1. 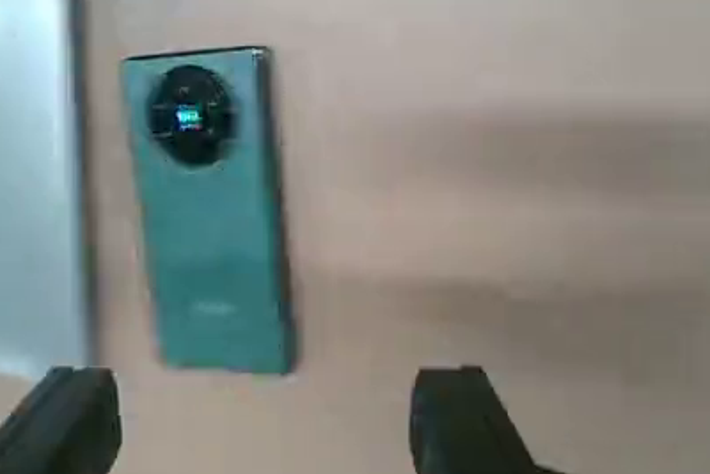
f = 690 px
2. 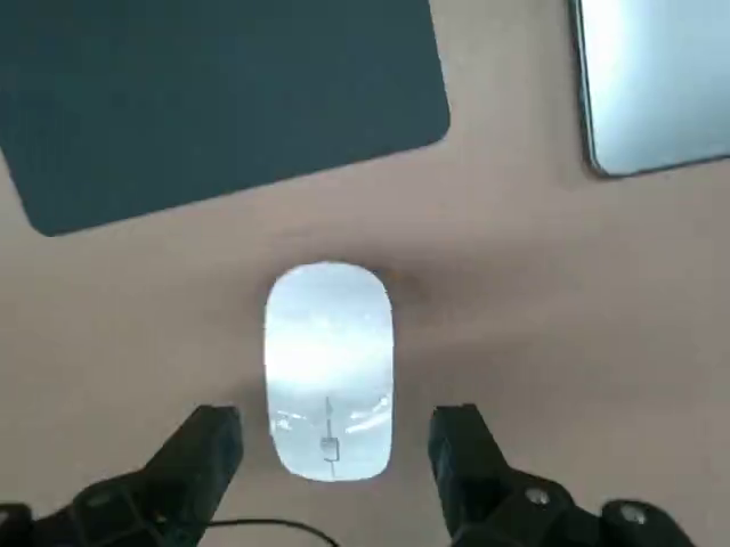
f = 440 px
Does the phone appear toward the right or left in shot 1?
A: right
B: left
B: left
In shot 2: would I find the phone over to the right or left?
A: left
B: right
B: right
